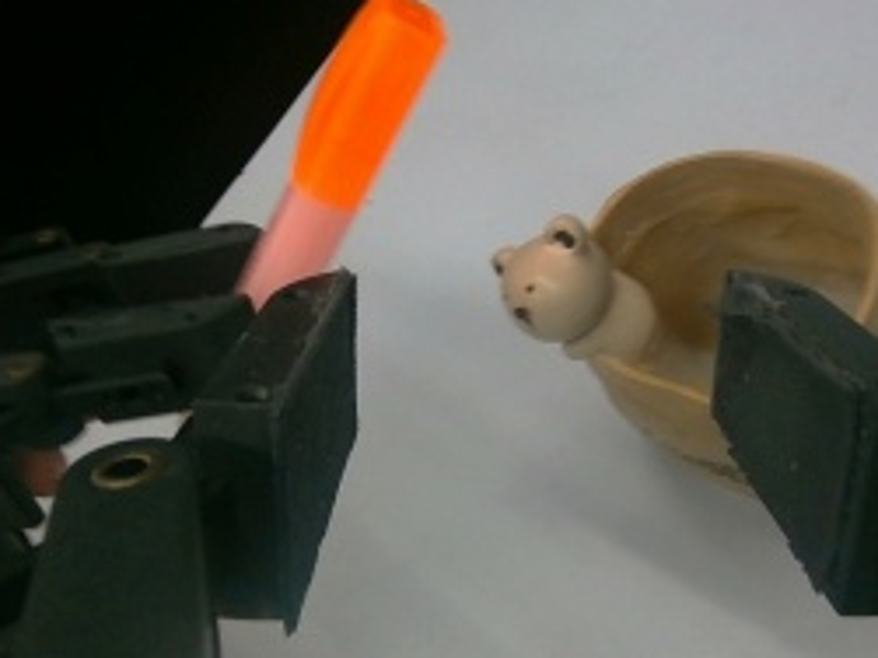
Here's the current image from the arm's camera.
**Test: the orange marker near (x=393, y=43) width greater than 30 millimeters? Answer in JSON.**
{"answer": false}

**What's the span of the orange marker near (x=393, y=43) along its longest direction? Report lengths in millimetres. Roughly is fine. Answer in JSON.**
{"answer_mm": 71}

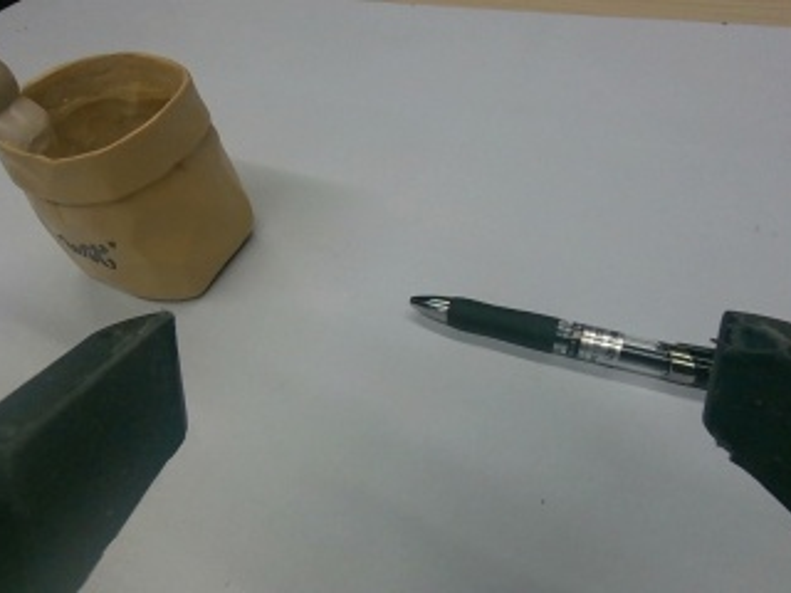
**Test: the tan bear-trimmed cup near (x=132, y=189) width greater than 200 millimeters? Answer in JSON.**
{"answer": false}

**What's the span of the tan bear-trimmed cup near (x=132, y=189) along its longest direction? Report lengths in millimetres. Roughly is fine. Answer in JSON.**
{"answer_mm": 104}

